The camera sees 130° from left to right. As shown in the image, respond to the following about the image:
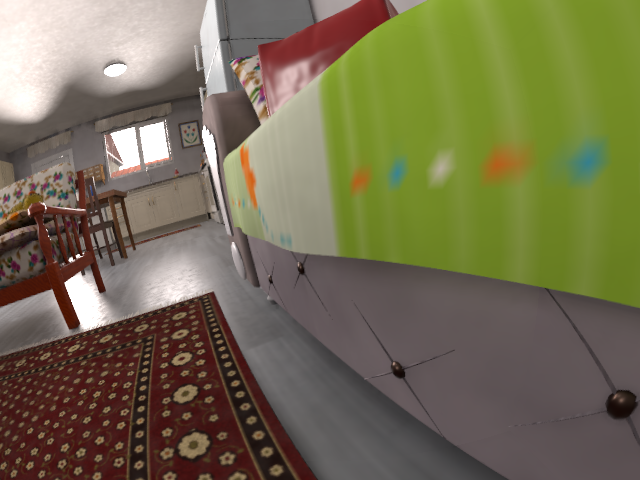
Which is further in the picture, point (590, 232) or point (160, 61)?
point (160, 61)

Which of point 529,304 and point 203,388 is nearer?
point 529,304

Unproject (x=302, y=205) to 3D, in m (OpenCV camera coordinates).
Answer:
(-0.018, -0.035, 0.285)

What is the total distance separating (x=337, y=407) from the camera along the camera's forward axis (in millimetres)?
416

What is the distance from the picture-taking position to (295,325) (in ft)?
2.386

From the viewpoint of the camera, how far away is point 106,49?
2135mm

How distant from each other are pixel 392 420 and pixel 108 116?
20.247 ft

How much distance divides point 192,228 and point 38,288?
3.429 metres

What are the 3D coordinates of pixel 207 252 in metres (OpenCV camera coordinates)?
(-0.827, 0.092, 1.959)

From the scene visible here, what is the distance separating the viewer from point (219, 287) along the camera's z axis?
1.144m

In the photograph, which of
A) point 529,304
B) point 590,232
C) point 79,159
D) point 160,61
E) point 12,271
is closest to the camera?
point 590,232

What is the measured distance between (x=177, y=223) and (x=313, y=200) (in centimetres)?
495.8

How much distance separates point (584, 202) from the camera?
72 millimetres

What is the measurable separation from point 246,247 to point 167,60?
4.025 metres

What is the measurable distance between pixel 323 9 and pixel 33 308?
2.965 metres

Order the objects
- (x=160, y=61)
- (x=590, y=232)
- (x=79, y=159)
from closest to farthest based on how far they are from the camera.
(x=590, y=232) < (x=160, y=61) < (x=79, y=159)

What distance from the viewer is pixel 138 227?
13.615ft

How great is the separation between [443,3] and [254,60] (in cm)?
71.3

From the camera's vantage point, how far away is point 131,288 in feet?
4.501

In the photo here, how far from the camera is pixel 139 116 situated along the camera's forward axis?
13.977 ft

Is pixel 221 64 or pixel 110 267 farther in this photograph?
pixel 110 267

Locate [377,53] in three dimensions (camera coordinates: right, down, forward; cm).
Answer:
(3.5, -11.4, 14.4)

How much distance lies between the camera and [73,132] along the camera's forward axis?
368.5 centimetres
